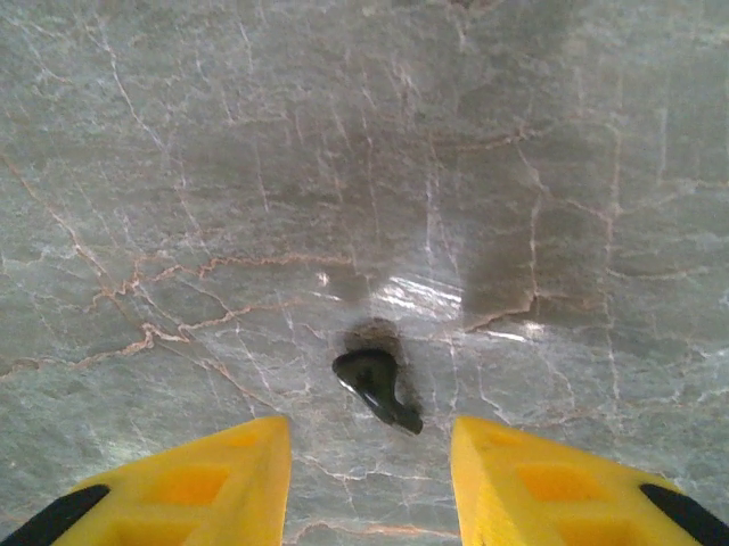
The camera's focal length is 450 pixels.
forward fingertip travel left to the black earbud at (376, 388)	19 mm
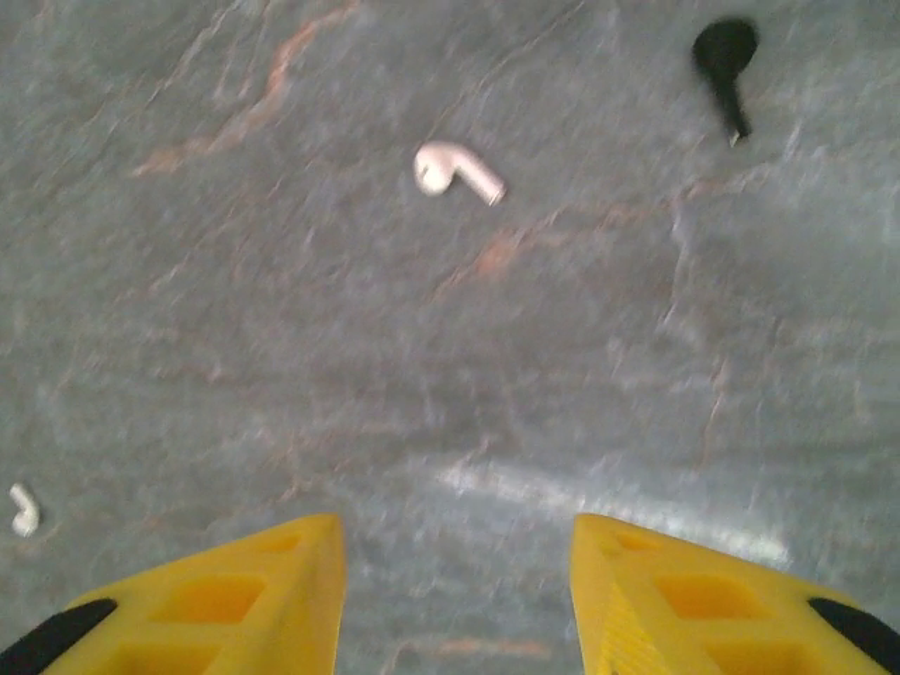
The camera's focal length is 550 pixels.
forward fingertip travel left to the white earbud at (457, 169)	130 mm
